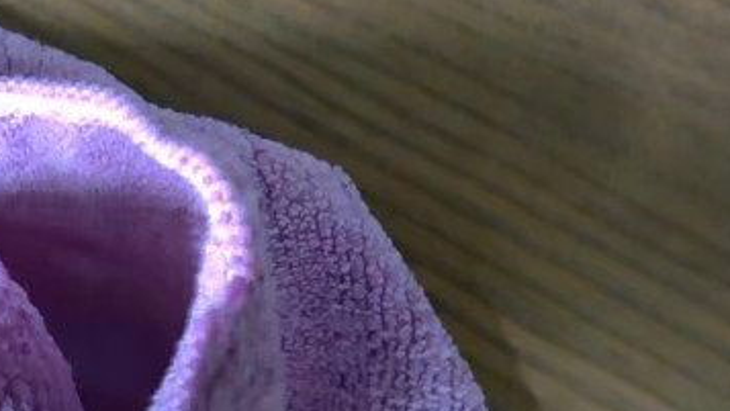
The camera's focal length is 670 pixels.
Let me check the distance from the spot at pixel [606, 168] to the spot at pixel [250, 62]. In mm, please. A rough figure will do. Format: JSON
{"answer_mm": 80}

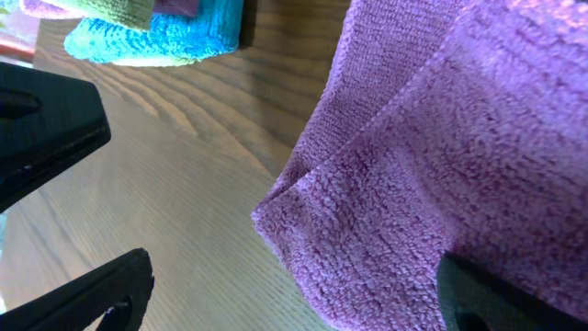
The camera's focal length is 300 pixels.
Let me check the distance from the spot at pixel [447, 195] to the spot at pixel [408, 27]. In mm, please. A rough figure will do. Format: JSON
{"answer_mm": 68}

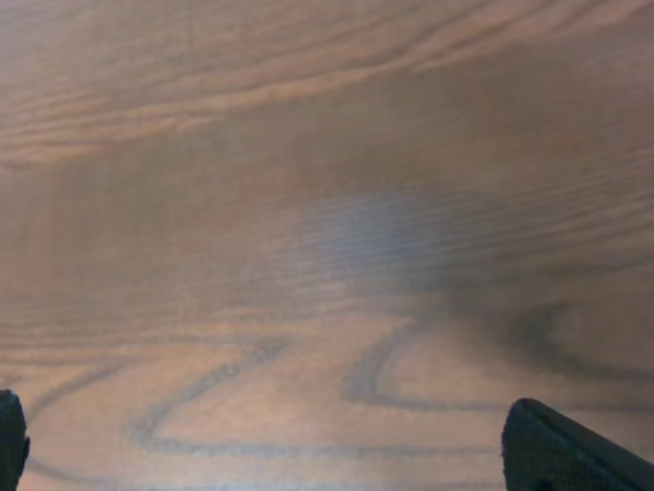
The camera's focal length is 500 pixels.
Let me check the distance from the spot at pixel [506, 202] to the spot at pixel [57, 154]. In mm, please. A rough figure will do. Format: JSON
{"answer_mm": 347}

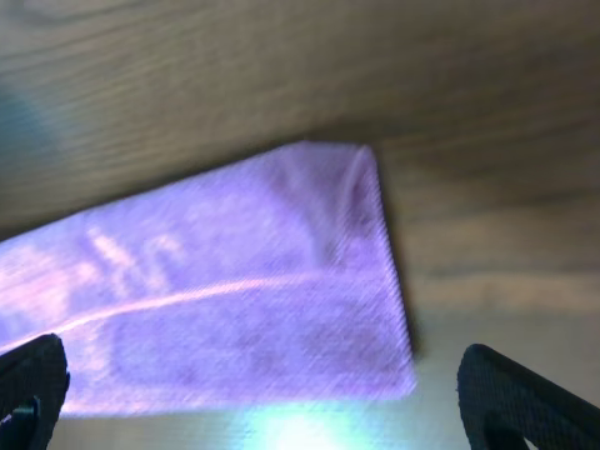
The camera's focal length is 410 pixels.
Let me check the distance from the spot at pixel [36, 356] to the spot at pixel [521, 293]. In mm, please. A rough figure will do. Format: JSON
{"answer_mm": 176}

